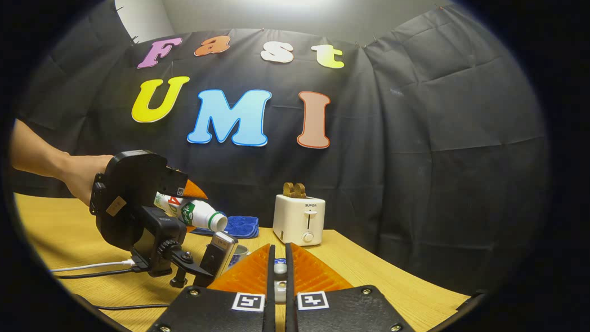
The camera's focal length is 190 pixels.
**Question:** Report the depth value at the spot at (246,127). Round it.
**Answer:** about 0.72 metres

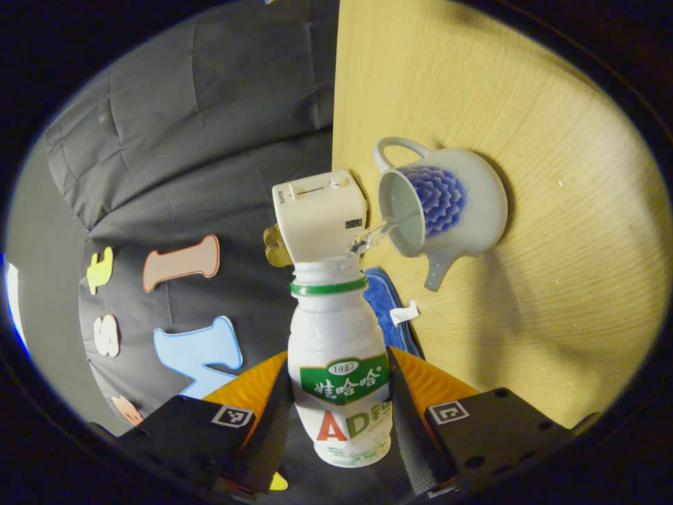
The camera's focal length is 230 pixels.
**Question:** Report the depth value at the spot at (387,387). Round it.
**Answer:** about 0.09 metres

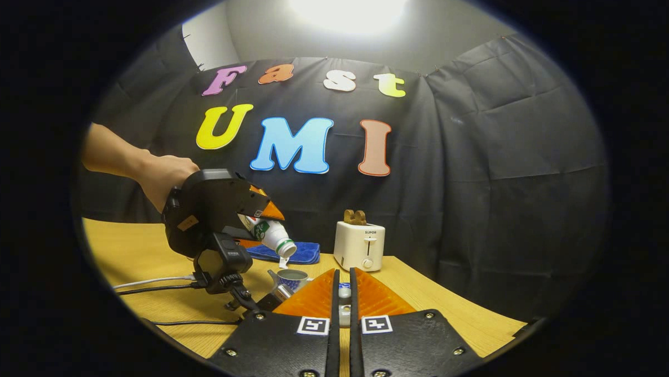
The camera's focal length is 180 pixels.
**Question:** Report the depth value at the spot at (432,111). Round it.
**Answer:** about 0.75 metres

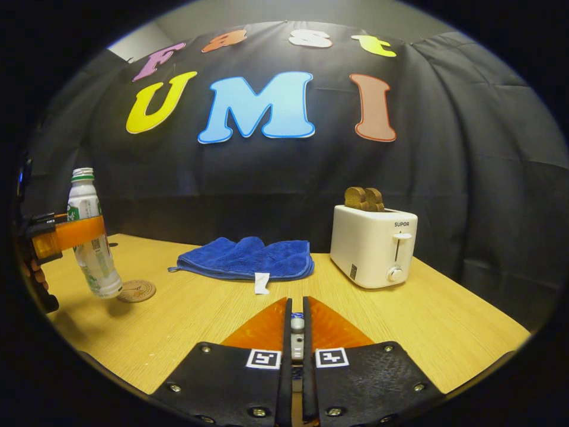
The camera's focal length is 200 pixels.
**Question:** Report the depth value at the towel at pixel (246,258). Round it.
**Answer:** about 0.39 metres

